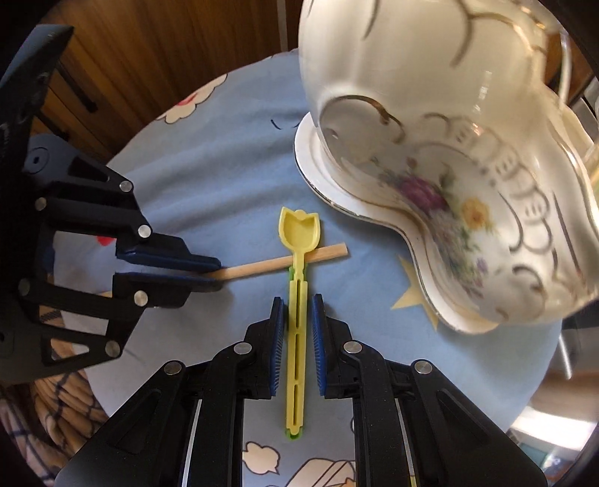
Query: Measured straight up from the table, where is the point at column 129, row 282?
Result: Approximately 44 millimeters
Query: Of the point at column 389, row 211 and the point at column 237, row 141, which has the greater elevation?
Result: The point at column 389, row 211
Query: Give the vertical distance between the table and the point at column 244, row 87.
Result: Approximately 0 millimeters
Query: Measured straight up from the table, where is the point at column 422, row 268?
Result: Approximately 21 millimeters
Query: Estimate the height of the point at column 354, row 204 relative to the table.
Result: Approximately 20 millimeters
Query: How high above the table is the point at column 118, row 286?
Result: Approximately 48 millimeters
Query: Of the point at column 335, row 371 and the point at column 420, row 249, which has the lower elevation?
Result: The point at column 420, row 249
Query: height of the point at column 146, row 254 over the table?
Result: Approximately 38 millimeters
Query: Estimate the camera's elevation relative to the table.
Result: Approximately 130 millimeters
